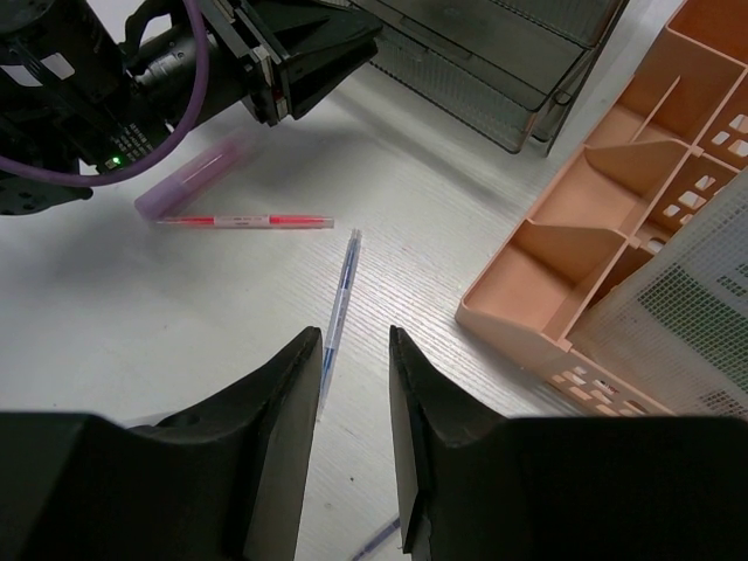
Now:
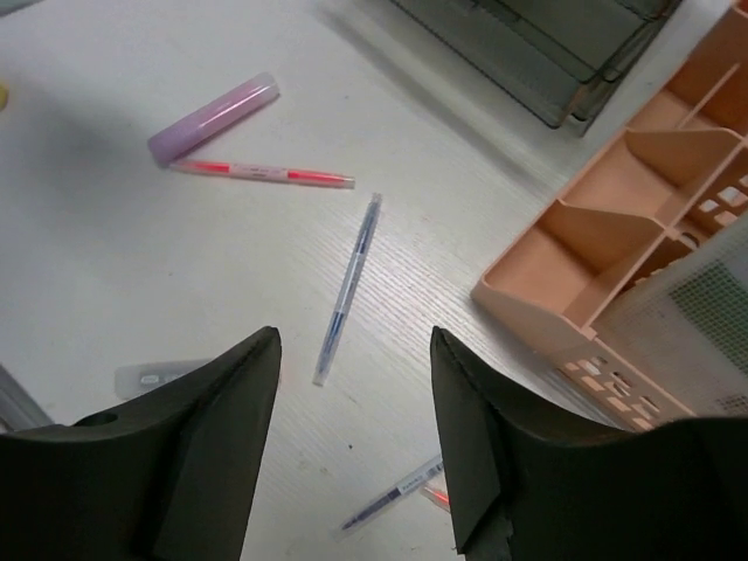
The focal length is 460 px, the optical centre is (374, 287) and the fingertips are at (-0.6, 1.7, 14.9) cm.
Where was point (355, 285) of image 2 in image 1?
[342, 319]
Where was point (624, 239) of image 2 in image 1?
[593, 250]
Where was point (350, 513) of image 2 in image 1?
[356, 546]
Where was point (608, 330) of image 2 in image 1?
[588, 340]
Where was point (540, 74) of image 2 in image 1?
[494, 105]
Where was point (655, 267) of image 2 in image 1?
[626, 274]
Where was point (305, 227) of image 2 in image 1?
[290, 268]
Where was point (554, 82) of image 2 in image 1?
[509, 110]
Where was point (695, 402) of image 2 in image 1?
[680, 401]
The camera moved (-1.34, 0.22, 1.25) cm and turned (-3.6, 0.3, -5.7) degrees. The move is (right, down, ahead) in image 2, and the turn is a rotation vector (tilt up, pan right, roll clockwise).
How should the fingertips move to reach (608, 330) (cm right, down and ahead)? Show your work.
In image 1: (588, 340)
Lens distortion: small
With the camera's turn undone = (588, 340) rotated by (3.6, -0.3, 5.7) degrees = (579, 331)
Parallax in x = 579 - 608 = -29 px
Pixels from centre = 579 - 374 = 205 px
Depth = (focal length * move right - pixels from centre * move ahead) / parallax = (460 * (-1.34) - 205 * 1.25) / (-29) = (-616.4 - 256.25) / (-29) = -872.65 / (-29) = 30.1 cm
Right of the camera: about 15.5 cm
Down from the camera: about 2.8 cm
Offset = (right, down, depth) - fingertips = (15.5, 2.8, 30.1) - (-0.6, 1.7, 14.9) = (16.1, 1.1, 15.2) cm
If I closed now, would that point be between the fingertips? no
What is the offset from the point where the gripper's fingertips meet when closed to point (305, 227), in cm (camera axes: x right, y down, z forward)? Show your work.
In image 1: (290, 268)
Lens distortion: small
With the camera's turn undone = (290, 268) rotated by (3.6, -0.3, 5.7) degrees = (291, 231)
Parallax in x = 291 - 305 = -14 px
Pixels from centre = 291 - 374 = -83 px
Depth = (focal length * move right - pixels from centre * move ahead) / parallax = (460 * (-1.34) - (-83) * 1.25) / (-14) = (-616.4 - (-103.75)) / (-14) = -512.65 / (-14) = 36.6 cm
Right of the camera = (x - centre x) * depth / focal length = (305 - 374) * 36.6 / 460 = -5.5 cm
Down from the camera = (y - centre y) * depth / focal length = (227 - 287) * 36.6 / 460 = -4.8 cm
Offset = (right, down, depth) - fingertips = (-5.5, -4.8, 36.6) - (-0.6, 1.7, 14.9) = (-4.9, -6.5, 21.7) cm
If I closed now, would that point be between the fingertips? no
